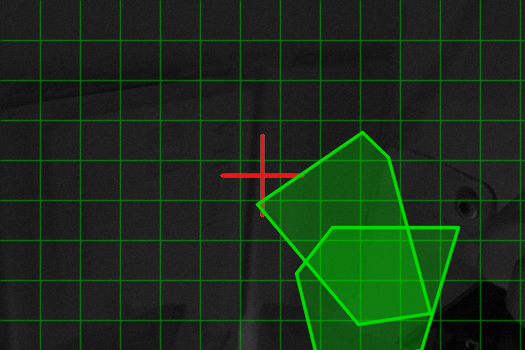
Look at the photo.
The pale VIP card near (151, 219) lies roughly 32 mm from the fingertips.
